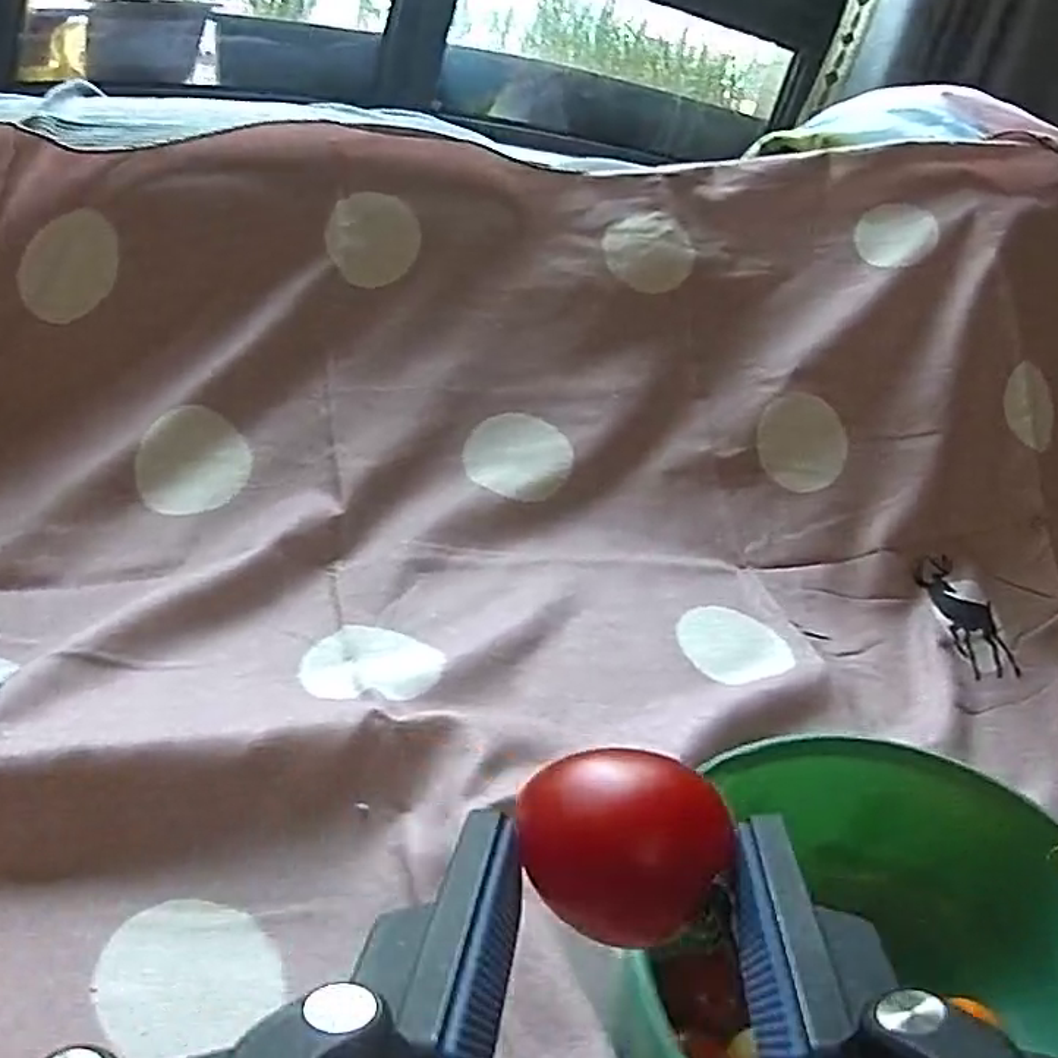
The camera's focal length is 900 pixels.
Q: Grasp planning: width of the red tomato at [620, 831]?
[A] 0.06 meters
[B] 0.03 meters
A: B
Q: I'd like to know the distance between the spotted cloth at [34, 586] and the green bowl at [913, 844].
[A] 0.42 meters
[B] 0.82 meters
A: A
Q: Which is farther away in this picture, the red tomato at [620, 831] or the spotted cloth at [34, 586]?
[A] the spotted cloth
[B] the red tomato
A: A
